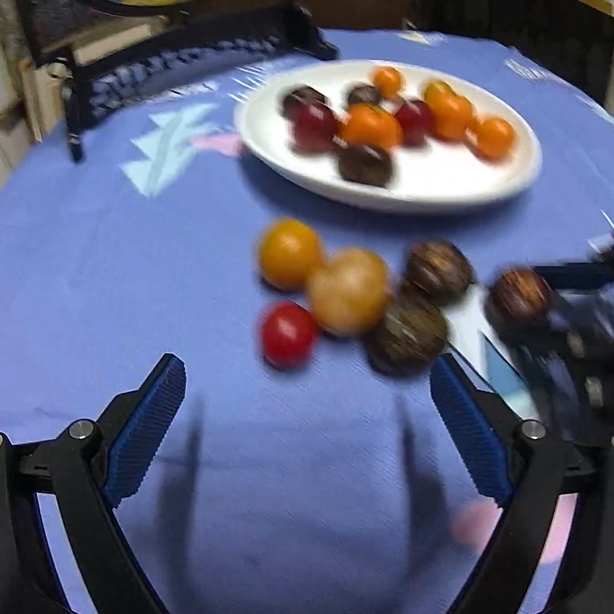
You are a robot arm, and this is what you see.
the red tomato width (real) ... 2.7 centimetres
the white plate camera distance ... 23.8 centimetres
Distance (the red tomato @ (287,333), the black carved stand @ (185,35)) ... 43.0 centimetres
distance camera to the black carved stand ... 36.7 centimetres
